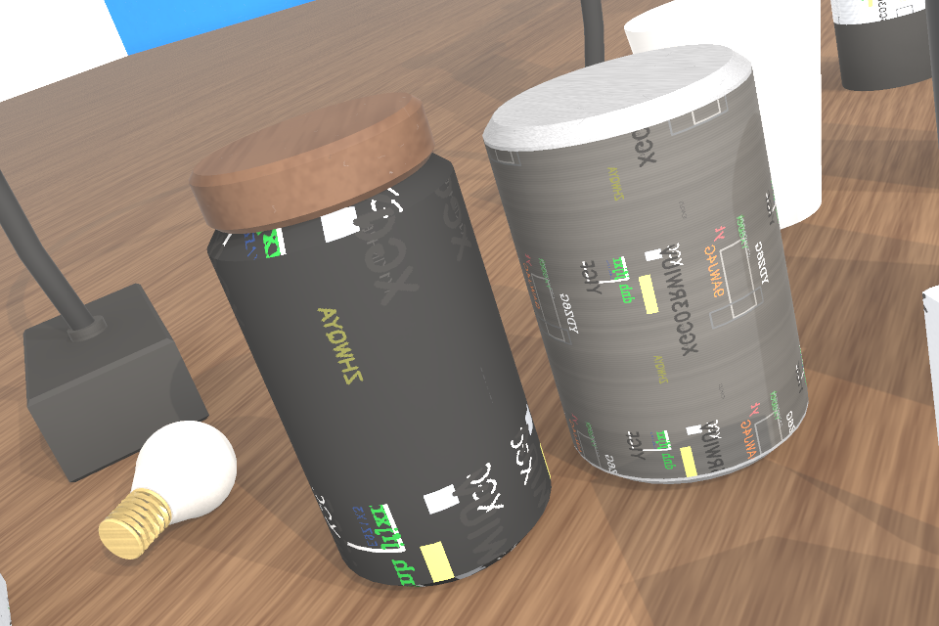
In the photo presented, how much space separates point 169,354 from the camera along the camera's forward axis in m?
0.384

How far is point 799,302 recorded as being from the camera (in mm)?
338

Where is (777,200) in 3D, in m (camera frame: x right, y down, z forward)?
(0.133, -0.049, 0.395)

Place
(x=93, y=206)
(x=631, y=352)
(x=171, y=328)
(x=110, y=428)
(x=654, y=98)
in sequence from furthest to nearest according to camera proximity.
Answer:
1. (x=93, y=206)
2. (x=171, y=328)
3. (x=110, y=428)
4. (x=631, y=352)
5. (x=654, y=98)

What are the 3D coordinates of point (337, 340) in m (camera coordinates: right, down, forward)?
(-0.031, 0.007, 0.217)

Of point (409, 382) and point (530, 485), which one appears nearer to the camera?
point (409, 382)

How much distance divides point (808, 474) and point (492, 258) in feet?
0.820

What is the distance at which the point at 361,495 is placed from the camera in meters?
0.238

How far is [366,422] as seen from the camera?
0.743ft

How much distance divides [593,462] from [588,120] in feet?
0.351

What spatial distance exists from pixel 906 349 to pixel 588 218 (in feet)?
0.426

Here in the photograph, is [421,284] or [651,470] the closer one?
[421,284]

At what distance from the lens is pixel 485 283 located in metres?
0.242

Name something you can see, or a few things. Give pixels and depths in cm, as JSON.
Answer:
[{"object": "bulb", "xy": [170, 485], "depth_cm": 30.4}, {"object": "jar", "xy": [378, 336], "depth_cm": 21.8}]

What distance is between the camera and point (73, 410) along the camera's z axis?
1.223 ft

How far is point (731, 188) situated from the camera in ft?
0.751

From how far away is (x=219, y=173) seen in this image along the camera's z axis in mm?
212

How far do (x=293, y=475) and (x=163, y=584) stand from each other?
59 millimetres
